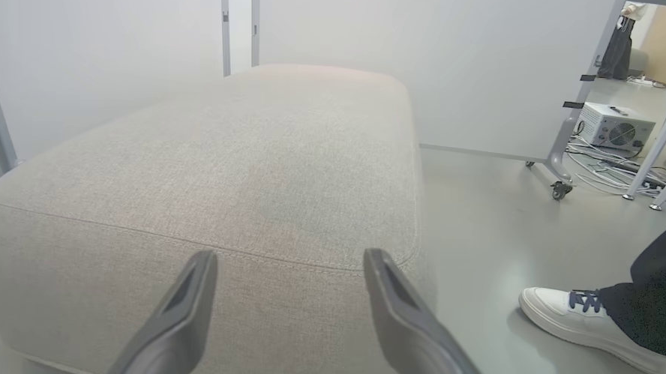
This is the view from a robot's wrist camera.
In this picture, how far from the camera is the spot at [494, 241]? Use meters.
The distance between the lens and the spot at [494, 241] is 0.971 meters.
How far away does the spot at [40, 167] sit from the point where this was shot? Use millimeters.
The z-distance from the camera to the spot at [40, 167] is 395 millimeters.
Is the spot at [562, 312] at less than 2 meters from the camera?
yes
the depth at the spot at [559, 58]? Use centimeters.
The camera sees the spot at [559, 58] at a depth of 118.2 centimeters.
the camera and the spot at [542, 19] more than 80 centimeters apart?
yes
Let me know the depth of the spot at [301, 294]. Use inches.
The depth of the spot at [301, 294] is 12.3 inches.
